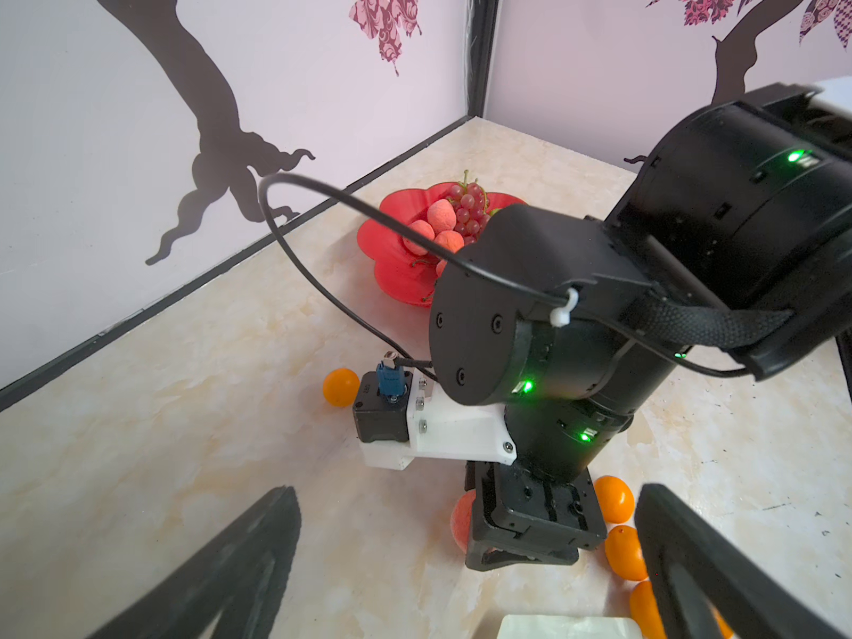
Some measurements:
the orange at (616, 502) left-right relation to gripper: right
the glossy red fruit bowl at (403, 273) left-right relation to gripper: left
end effector to the glossy red fruit bowl at (403, 273) axial: 36.0 centimetres
the orange at (616, 502) approach depth from fingertips: 12.4 centimetres
